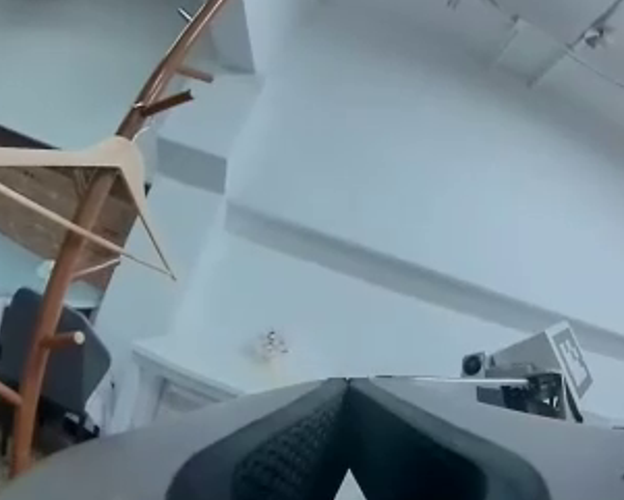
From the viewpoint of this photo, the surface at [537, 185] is 1.63 m away.
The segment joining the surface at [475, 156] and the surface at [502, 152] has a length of 0.21 m.
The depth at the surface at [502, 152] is 1.65 m.
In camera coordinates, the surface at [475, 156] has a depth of 1.64 m.
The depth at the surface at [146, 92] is 0.44 m.
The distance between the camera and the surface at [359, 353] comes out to 1.56 m.
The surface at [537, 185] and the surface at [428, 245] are 0.87 m apart.
